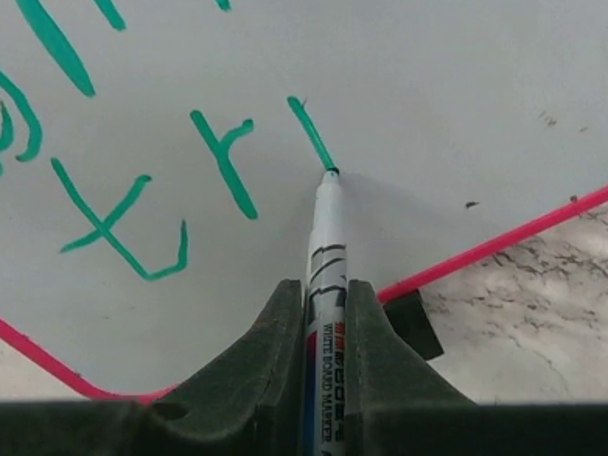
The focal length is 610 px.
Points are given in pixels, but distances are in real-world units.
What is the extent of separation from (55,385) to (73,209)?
13.1 centimetres

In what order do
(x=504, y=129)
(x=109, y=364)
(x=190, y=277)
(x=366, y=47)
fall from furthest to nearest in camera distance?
(x=109, y=364) → (x=190, y=277) → (x=504, y=129) → (x=366, y=47)

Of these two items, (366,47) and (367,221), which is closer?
(366,47)

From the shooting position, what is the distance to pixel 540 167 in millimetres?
193

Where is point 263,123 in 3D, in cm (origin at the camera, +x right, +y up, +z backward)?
(-1.1, 3.0, -17.5)

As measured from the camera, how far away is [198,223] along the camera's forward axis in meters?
0.195

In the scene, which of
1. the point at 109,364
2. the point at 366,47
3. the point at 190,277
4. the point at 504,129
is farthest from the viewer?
the point at 109,364

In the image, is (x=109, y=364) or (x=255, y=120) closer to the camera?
(x=255, y=120)

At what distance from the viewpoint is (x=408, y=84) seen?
0.171m

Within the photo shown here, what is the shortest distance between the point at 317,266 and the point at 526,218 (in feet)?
0.314

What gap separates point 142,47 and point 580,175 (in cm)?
14.2

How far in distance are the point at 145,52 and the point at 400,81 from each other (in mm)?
69

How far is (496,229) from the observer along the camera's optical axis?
208 mm

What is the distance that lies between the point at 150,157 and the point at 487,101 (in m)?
0.100

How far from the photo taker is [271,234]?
201mm

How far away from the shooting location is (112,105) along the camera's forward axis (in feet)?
0.551

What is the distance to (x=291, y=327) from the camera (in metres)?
0.116

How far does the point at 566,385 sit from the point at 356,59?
5.83 inches

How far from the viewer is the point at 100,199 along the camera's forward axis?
0.187 meters

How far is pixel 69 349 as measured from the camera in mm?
224

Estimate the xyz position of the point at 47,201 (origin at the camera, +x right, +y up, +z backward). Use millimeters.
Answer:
(-75, 8, -185)

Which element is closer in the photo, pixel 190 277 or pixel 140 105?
pixel 140 105

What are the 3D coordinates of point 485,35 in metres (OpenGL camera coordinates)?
(0.050, 0.053, -0.164)
